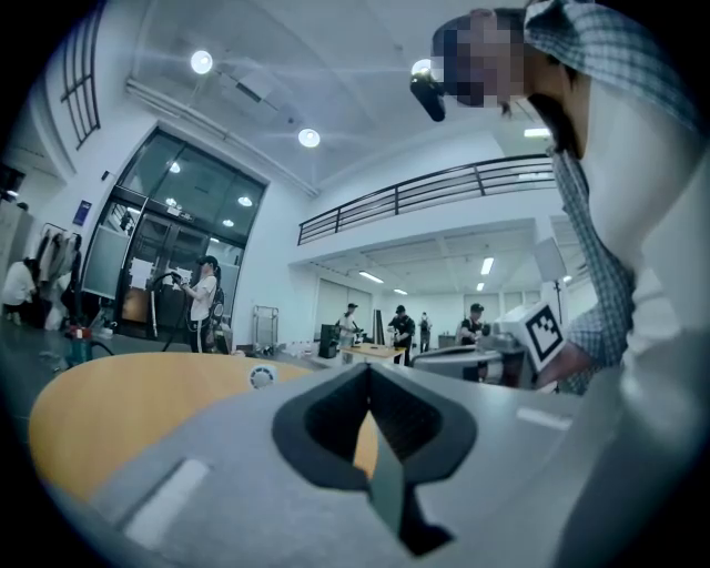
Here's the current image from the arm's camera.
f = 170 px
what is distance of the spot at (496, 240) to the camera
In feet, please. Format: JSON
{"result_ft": 5.2}
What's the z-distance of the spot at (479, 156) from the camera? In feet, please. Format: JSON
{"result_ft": 4.6}
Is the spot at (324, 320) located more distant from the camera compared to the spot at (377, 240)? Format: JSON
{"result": true}
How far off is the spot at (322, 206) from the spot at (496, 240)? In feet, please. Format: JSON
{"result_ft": 9.0}
